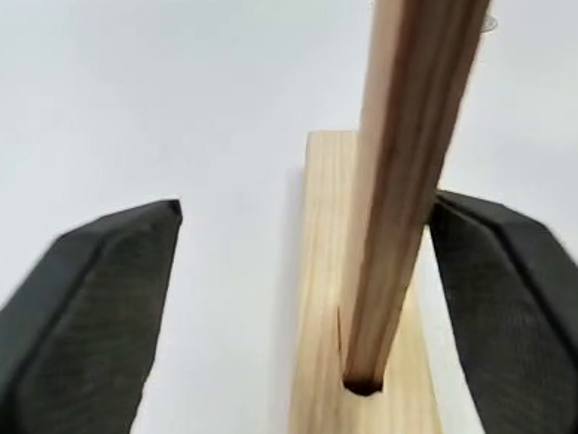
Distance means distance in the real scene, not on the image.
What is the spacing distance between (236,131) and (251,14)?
19.3cm

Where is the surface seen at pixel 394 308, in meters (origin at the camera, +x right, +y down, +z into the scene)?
(0.021, 0.018, 0.091)

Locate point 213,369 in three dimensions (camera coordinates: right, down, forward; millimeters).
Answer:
(-24, 48, 146)

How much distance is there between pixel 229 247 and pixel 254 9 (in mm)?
293

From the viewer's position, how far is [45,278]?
0.062 metres

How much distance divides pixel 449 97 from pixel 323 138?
0.151 metres

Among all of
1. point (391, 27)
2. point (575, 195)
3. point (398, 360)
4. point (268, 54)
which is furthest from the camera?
point (268, 54)

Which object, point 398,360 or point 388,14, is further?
point 398,360

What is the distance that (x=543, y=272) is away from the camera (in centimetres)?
6.3

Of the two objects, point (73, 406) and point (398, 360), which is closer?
point (73, 406)

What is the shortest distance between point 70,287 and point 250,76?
0.870ft

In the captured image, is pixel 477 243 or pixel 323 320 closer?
pixel 477 243

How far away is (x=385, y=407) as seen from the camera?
115mm

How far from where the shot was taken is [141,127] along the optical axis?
25.4 centimetres

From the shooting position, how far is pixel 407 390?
4.65 inches

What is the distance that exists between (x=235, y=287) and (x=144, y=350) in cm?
8.9

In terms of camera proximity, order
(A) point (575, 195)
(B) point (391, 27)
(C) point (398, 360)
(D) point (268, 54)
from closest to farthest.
1. (B) point (391, 27)
2. (C) point (398, 360)
3. (A) point (575, 195)
4. (D) point (268, 54)

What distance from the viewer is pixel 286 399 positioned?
14.0cm

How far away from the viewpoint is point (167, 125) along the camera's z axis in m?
0.256

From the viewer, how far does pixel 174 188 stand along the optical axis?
0.702 feet

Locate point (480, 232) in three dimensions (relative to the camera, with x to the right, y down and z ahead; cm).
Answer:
(3.1, 0.2, 7.3)

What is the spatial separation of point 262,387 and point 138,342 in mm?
72

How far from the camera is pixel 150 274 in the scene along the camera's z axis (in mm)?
83
